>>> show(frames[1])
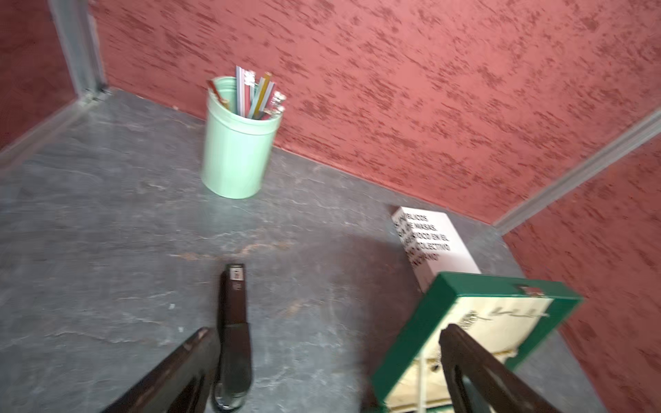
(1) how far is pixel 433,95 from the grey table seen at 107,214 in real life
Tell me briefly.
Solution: Looks like 62.2 centimeters.
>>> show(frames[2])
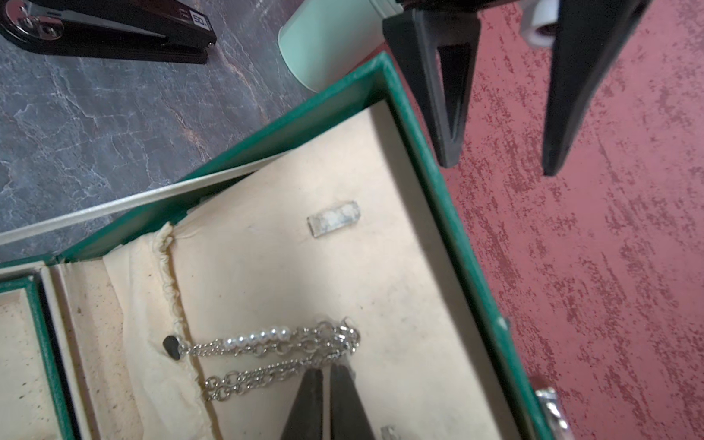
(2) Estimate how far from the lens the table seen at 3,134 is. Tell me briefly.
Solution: Close to 15.5 centimeters.
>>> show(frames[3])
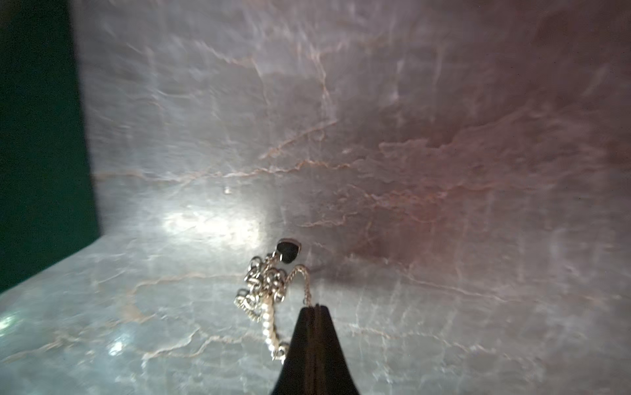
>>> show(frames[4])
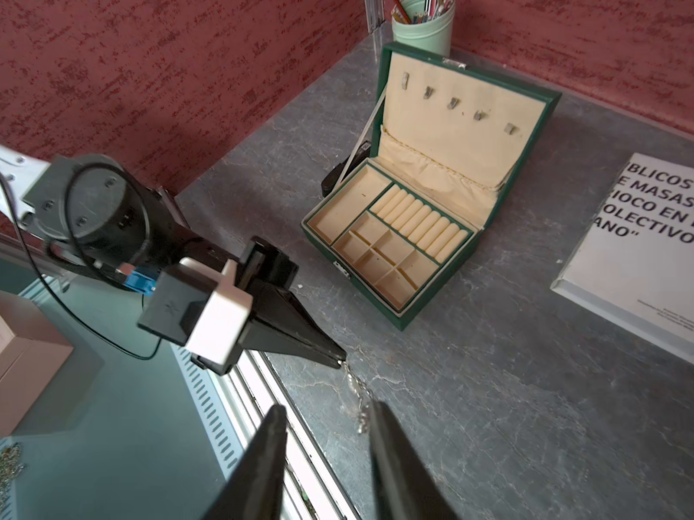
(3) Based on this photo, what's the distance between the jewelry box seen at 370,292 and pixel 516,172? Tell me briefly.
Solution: Somewhere around 23.3 centimeters.
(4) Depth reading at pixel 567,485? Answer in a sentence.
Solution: Its depth is about 35.5 centimeters.
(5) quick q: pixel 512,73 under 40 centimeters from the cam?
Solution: No.
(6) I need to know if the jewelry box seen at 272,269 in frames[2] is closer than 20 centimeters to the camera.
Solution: Yes.
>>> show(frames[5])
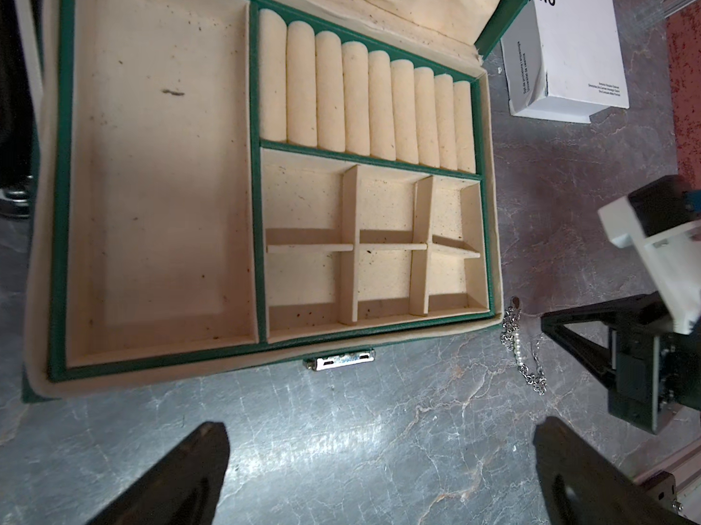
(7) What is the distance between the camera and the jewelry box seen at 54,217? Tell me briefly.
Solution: About 11.8 centimeters.
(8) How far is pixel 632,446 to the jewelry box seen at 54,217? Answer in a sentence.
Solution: They're about 56.7 centimeters apart.
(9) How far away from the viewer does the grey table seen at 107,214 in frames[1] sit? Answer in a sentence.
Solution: I'd say 31.4 centimeters.
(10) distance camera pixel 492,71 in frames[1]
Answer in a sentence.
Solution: The depth is 48.8 centimeters.
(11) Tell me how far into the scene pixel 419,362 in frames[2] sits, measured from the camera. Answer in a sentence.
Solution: The depth is 10.8 centimeters.
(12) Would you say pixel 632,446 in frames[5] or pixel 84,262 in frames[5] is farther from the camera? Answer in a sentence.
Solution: Pixel 632,446 in frames[5] is farther.
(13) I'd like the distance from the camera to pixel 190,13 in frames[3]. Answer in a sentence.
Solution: The camera is 8.3 centimeters from pixel 190,13 in frames[3].
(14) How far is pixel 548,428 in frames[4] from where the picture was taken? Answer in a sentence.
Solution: Pixel 548,428 in frames[4] sits about 37.8 centimeters away.
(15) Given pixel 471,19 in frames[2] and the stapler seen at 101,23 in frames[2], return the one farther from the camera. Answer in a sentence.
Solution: My answer is the stapler seen at 101,23 in frames[2].
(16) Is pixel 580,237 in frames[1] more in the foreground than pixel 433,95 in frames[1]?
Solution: No.
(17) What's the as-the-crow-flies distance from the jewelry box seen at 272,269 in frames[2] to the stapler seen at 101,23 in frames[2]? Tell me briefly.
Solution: 23.3 centimeters
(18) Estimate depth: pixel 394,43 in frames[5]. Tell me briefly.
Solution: Close to 18.5 centimeters.
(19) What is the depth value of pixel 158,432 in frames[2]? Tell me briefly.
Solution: Around 12.1 centimeters.
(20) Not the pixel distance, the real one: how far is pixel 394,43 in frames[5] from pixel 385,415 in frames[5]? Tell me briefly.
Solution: Roughly 23.0 centimeters in a straight line.
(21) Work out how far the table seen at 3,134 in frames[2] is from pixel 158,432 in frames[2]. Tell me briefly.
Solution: Straight line: 18.9 centimeters.
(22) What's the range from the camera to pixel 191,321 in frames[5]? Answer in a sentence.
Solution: The depth is 14.8 centimeters.
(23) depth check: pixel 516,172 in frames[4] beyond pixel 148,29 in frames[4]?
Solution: No.
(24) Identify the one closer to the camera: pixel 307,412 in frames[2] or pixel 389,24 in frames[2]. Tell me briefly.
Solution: Pixel 307,412 in frames[2].
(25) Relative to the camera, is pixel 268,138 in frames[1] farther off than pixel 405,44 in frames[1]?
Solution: No.
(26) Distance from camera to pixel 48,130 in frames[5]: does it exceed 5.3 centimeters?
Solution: Yes.
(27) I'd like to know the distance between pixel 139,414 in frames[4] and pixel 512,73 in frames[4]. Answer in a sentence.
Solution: It comes to 92.9 centimeters.
